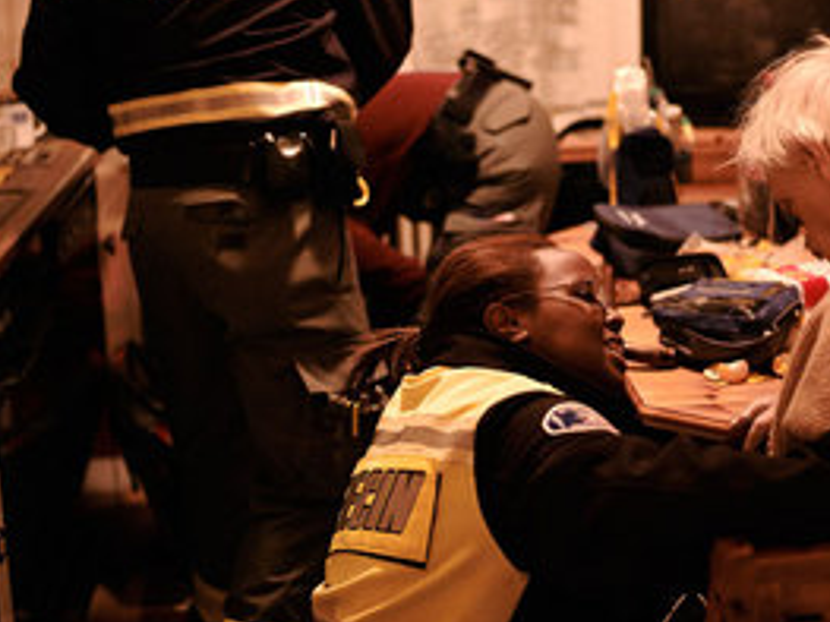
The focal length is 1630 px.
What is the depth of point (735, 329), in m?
2.580
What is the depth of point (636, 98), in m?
3.549
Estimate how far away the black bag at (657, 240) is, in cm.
313.0
